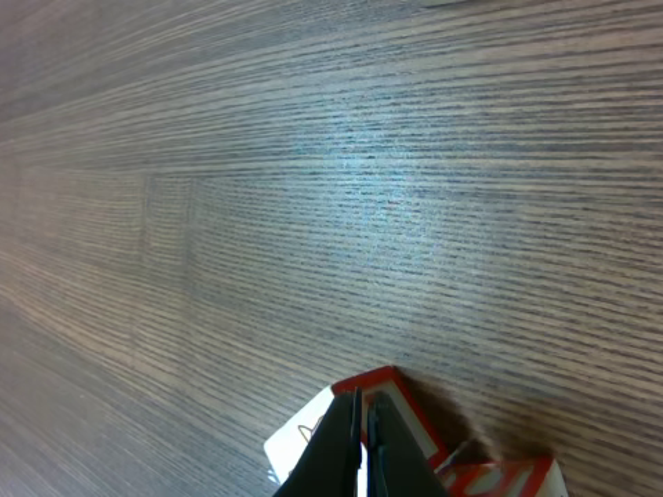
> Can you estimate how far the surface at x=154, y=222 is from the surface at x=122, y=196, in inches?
1.3
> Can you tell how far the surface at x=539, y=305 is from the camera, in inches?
4.2
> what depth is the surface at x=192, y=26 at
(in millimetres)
199
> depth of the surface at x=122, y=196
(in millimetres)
231
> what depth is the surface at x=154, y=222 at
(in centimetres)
21.1
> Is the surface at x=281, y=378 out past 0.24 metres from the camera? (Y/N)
N
